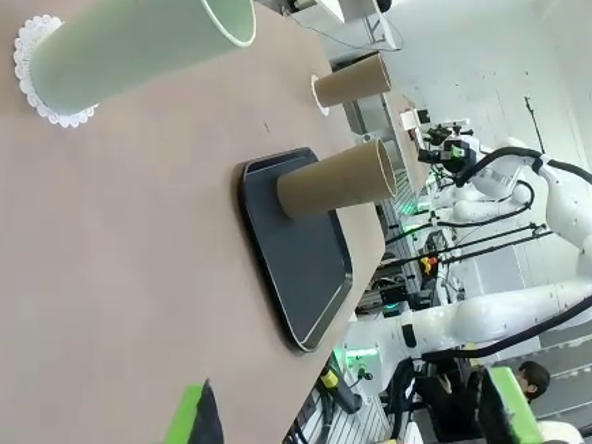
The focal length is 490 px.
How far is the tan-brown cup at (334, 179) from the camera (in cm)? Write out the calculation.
True size ≈ 6.9 cm
Endpoints: (327, 158), (343, 206)
Size in the image = √((343 − 327)² + (206 − 158)²) = 51 px
Distance = focal length × true size ÷ size in the image = 490 × 6.9 ÷ 51 = 66.3 cm
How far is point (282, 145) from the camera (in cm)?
81.2
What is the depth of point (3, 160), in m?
0.258
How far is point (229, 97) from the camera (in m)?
0.650
